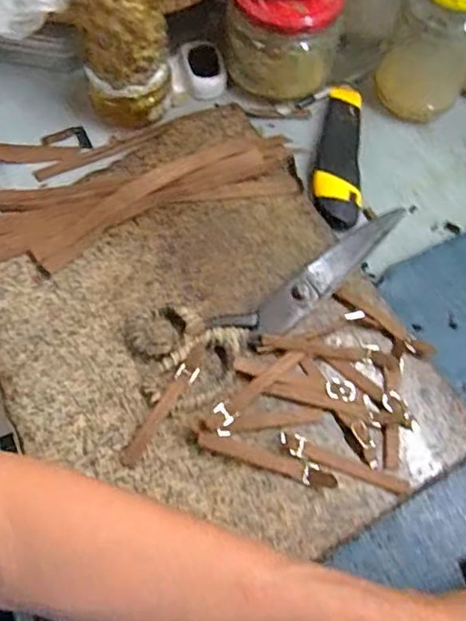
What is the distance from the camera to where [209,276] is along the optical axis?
1.334ft

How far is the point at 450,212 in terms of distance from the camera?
1.537 feet

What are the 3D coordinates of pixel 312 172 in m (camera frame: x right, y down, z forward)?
(0.065, -0.113, 0.462)

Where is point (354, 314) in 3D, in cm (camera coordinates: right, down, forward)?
(8.2, 0.2, 38.9)

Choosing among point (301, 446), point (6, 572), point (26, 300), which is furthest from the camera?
point (26, 300)

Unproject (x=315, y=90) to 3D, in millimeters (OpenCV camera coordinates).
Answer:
(74, -198, 503)

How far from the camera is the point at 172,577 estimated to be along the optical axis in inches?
11.01

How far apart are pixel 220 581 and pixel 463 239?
1.030 feet

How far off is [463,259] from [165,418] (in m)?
0.259

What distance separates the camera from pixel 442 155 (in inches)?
19.40

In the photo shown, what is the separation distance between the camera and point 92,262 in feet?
1.331

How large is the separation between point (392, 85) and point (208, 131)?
0.175m

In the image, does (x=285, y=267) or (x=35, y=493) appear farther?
(x=285, y=267)

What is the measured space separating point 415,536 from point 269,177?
0.270m

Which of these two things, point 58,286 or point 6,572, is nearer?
point 6,572

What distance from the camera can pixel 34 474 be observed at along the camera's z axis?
0.288 m

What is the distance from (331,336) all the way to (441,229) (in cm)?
15.4

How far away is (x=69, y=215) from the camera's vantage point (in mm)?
407

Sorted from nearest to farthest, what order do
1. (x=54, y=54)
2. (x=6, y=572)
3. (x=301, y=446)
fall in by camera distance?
(x=6, y=572) → (x=301, y=446) → (x=54, y=54)

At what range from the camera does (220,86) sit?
500mm

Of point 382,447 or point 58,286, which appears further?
point 58,286

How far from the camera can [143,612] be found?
284 millimetres

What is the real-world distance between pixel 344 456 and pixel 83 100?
0.381 meters
